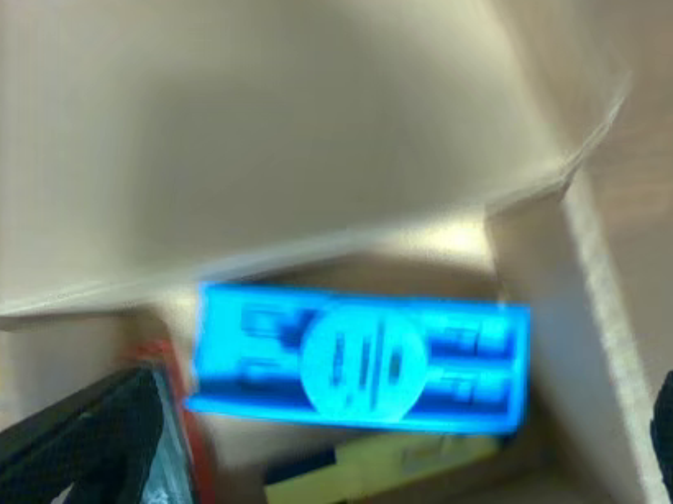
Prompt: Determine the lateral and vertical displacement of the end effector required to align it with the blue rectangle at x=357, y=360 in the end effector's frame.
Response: left: 19 millimetres, down: 87 millimetres

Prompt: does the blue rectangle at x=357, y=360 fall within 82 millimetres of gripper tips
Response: no

